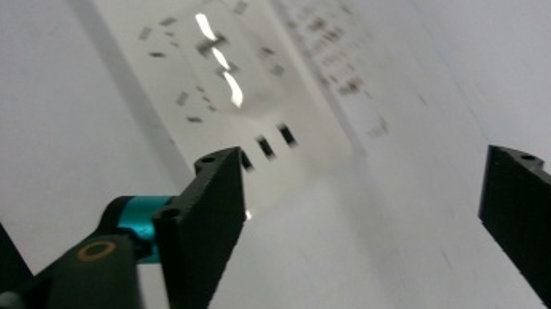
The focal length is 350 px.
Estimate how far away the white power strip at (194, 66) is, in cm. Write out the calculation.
Actual size ≈ 8.6 cm
Endpoints: (146, 95), (279, 17)
Size in pixels = √((279 − 146)² + (95 − 17)²) = 154 px
Depth = focal length × actual size ÷ size in pixels = 350 × 8.6 ÷ 154 = 19.5 cm
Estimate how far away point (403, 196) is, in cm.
22.6
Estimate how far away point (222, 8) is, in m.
0.192
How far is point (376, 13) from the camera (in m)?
0.223
